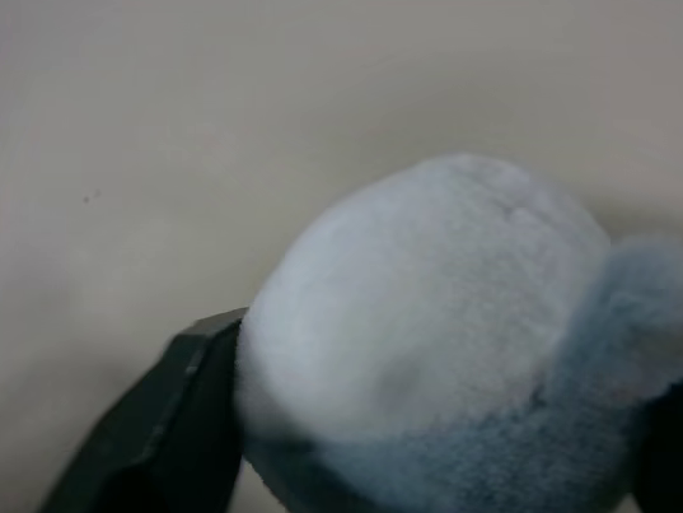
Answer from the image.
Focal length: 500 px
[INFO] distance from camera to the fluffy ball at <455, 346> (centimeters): 6.9
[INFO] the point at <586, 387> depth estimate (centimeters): 6.3
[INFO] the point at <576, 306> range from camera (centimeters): 6.7
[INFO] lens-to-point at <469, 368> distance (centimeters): 6.7
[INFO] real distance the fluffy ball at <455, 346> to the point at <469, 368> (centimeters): 0.3
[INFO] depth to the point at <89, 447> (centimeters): 6.3
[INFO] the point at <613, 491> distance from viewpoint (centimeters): 6.8
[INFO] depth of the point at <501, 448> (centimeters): 6.5
